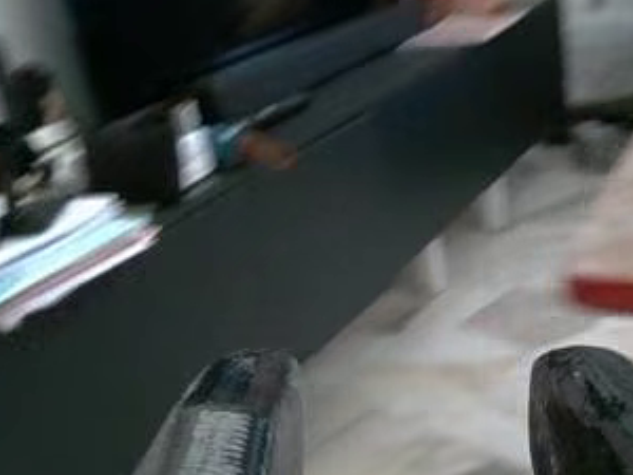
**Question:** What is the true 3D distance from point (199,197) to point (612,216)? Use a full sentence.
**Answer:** A straight line from point (199,197) to point (612,216) would be 73.2 centimetres long.

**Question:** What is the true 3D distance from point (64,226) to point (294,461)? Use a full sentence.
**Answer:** A straight line from point (64,226) to point (294,461) would be 85.9 centimetres long.

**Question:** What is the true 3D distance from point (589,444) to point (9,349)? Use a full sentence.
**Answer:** A straight line from point (589,444) to point (9,349) would be 84.7 centimetres long.

